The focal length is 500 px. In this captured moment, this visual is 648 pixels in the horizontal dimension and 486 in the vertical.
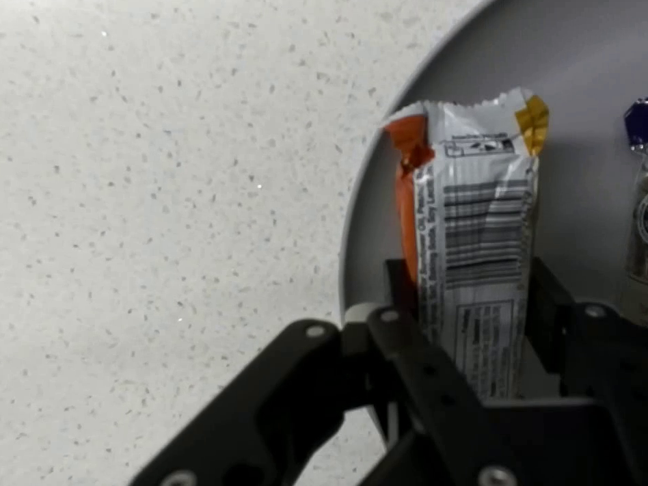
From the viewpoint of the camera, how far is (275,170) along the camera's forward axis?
0.210 meters

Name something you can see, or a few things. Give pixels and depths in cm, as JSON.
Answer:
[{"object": "snack bar", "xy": [477, 229], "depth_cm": 13.7}]

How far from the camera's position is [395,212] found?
0.195 m

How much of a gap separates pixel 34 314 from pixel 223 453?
20.3 cm

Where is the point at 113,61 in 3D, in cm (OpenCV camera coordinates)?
(-8.5, -7.4, 21.4)

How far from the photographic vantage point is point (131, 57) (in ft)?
0.694

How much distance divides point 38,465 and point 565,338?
271 millimetres

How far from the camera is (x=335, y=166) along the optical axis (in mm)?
204

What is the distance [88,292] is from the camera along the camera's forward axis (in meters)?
0.242

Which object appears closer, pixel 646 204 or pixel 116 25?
pixel 646 204

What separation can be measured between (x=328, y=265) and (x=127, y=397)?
0.122 metres

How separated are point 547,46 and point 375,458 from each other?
0.190 meters

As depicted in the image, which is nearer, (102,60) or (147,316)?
(102,60)

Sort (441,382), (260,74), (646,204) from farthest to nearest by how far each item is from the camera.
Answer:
1. (260,74)
2. (646,204)
3. (441,382)

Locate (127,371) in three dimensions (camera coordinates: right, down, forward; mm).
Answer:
(-92, 61, 248)

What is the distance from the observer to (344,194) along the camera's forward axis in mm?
206

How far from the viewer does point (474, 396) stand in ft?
0.293

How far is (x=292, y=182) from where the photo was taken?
0.209 m
